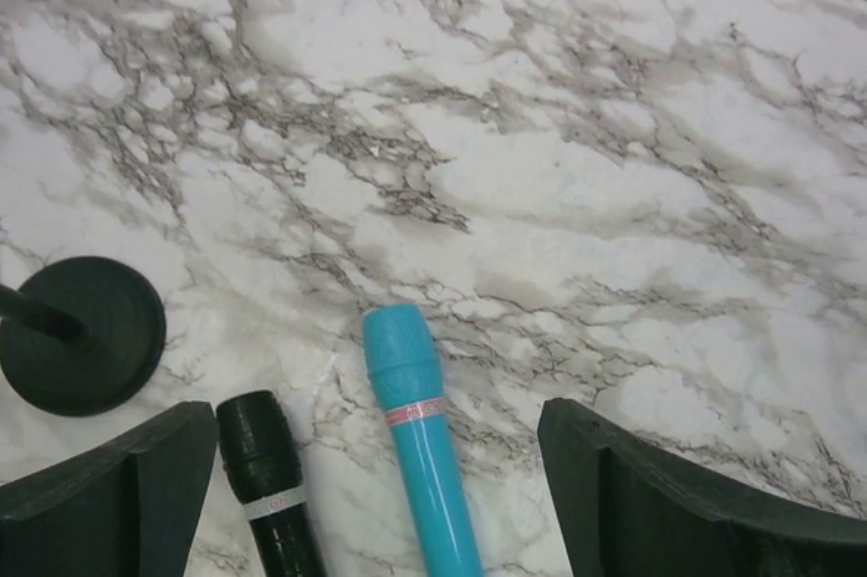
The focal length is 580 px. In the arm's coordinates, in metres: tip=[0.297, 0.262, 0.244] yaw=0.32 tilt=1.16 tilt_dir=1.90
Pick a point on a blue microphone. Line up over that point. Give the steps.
Blue microphone: at (426, 468)
Spot straight below the gripper: (401, 467)
Gap right in the image ≈ 0.014 m
Gap up in the image ≈ -0.002 m
Image right, in the arm's axes = (cos(yaw), sin(yaw)) = (cos(0.32), sin(0.32)) = (0.949, 0.315)
Image up, in the arm's axes = (-sin(yaw), cos(yaw)) = (-0.315, 0.949)
Move = gap right · image right + gap up · image up = 0.014 · (0.949, 0.315) + (-0.002) · (-0.315, 0.949) = (0.014, 0.003) m
Goal = tip + move = (0.297, 0.262) + (0.014, 0.003) = (0.311, 0.265) m
Distance to move = √(0.014² + 0.003²) = 0.014 m
Lined up to begin with (within 0.02 m)? 0.014 < 0.02, so yes
